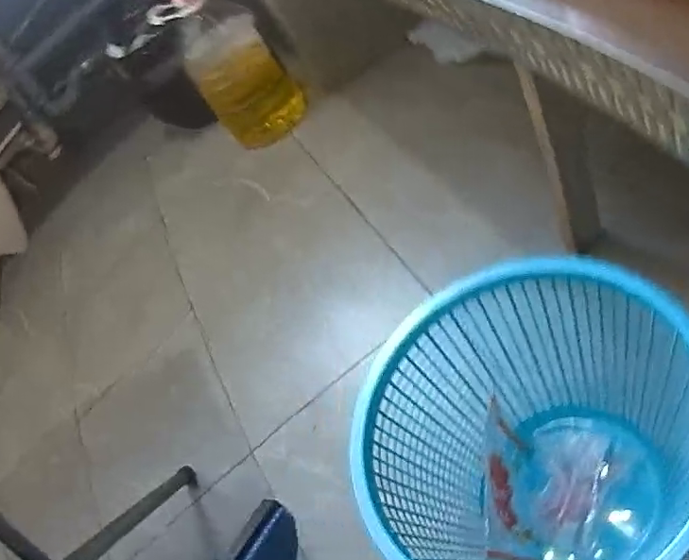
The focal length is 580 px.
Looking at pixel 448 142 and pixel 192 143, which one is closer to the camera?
pixel 448 142

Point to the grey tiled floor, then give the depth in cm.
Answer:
(176,322), 94.9 cm

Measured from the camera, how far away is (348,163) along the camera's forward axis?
3.118 ft

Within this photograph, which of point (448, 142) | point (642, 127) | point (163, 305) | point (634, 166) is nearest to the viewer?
point (642, 127)

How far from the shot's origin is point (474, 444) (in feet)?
1.566

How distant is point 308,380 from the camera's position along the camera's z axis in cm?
73.5

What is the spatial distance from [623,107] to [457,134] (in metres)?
0.567

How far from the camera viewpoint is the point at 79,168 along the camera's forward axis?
5.103 ft

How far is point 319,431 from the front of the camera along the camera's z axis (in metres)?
0.683

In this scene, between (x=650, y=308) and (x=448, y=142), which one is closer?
(x=650, y=308)

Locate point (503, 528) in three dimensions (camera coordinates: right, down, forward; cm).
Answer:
(13.7, 22.5, 46.9)

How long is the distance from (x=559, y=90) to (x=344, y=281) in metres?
0.429

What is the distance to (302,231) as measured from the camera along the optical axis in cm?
90.8

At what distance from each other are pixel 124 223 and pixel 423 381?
3.374ft

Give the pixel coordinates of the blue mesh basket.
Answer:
(393, 492)

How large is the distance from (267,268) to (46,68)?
973mm

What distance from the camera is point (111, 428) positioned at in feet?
2.957

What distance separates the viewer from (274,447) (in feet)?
2.312

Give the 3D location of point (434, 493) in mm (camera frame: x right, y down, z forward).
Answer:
(68, 171, 434)
